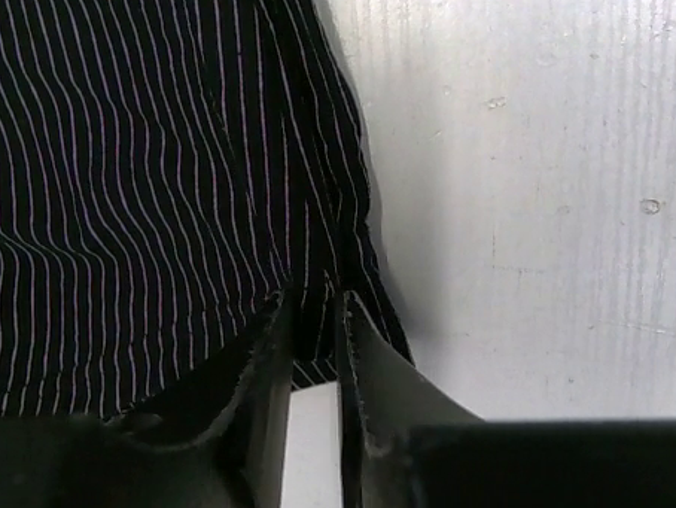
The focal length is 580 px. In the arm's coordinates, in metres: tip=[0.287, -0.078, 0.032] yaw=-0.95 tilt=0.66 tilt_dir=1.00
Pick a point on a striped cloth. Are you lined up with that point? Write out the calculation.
Striped cloth: pixel (113, 160)
Spot straight below the gripper: (337, 276)
Gap right in the picture ≈ -0.066 m
Gap up in the picture ≈ 0.031 m
Picture right, in the arm's axes = (cos(yaw), sin(yaw)) = (cos(-0.95), sin(-0.95)) = (0.582, -0.813)
Picture up, in the arm's axes = (-sin(yaw), cos(yaw)) = (0.813, 0.582)
Move = gap right · picture right + gap up · picture up = -0.066 · (0.582, -0.813) + 0.031 · (0.813, 0.582) = (-0.013, 0.072) m
New position = tip + move = (0.287, -0.078) + (-0.013, 0.072) = (0.274, -0.006) m
Distance to move = √((-0.013)² + 0.072²) = 0.073 m
Lined up (within 0.02 m)? 0.073 ≥ 0.02, so no
